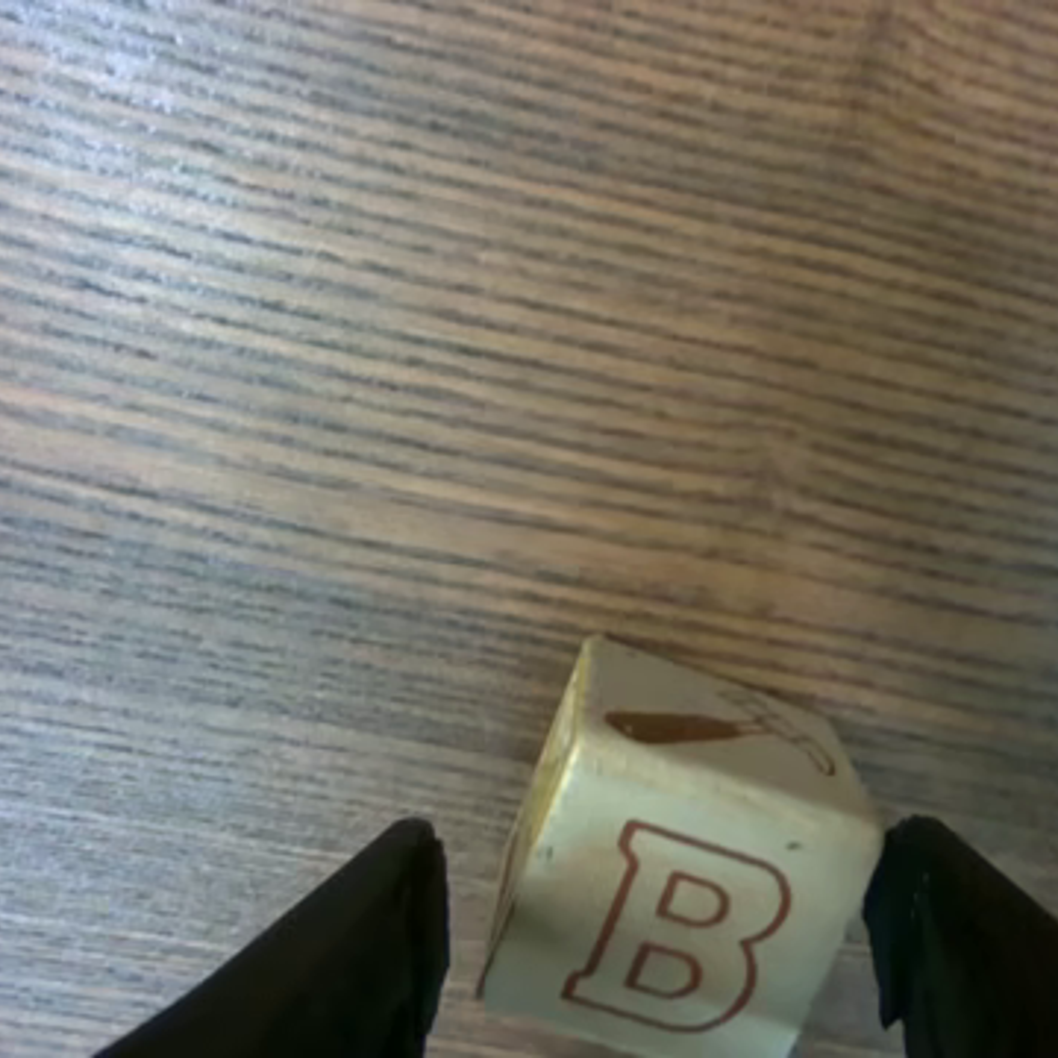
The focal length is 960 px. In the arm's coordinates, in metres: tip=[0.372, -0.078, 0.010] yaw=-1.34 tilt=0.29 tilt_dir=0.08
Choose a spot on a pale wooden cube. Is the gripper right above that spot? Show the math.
Pale wooden cube: pixel (695, 841)
Spot straight below the gripper: (665, 868)
Gap right in the image ≈ 0.003 m
Gap up in the image ≈ 0.007 m
Image right, in the arm's axes = (cos(yaw), sin(yaw)) = (cos(-1.34), sin(-1.34)) = (0.229, -0.973)
Image up, in the arm's axes = (-sin(yaw), cos(yaw)) = (0.973, 0.229)
Move = gap right × image right + gap up × image up = 0.003 × (0.229, -0.973) + 0.007 × (0.973, 0.229) = (0.007, -0.001) m
New position = tip + move = (0.372, -0.078) + (0.007, -0.001) = (0.379, -0.079) m
Length of the move = √(0.007² + (-0.001)²) = 0.007 m
Lined up (within 0.02 m)? 0.007 < 0.02, so yes
